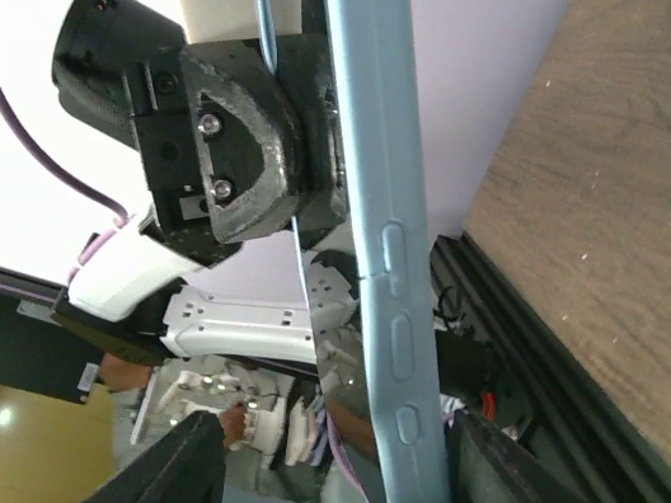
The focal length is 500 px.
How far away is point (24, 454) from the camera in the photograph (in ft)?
10.71

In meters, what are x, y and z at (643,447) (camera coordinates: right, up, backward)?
(0.196, -0.125, -0.312)

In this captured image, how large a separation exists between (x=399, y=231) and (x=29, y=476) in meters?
4.04

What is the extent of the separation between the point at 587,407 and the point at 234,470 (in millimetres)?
1332

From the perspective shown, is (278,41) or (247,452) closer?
(278,41)

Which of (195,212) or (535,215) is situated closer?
(195,212)

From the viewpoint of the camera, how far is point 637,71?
437mm

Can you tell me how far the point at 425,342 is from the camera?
8.0cm

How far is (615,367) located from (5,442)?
3.99m

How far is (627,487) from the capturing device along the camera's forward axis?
315 mm

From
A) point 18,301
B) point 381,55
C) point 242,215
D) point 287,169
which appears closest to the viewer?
point 381,55

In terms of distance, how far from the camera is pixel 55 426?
3.38 meters

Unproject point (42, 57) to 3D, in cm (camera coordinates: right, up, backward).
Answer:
(-39.1, 25.9, -65.4)

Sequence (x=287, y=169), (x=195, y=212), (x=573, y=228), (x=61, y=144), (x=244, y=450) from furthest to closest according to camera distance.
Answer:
(x=244, y=450) > (x=61, y=144) > (x=573, y=228) > (x=195, y=212) > (x=287, y=169)

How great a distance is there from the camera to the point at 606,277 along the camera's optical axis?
39.3cm

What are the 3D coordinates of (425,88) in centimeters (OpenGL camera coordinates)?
(12.5, 22.8, -69.6)

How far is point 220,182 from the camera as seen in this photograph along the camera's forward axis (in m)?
0.16

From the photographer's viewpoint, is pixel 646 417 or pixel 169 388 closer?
pixel 646 417

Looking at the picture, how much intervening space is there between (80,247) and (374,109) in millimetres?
807

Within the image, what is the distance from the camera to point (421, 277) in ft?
0.25

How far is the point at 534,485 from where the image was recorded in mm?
64

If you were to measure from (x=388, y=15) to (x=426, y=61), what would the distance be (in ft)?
2.18

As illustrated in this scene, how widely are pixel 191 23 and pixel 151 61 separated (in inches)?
0.75
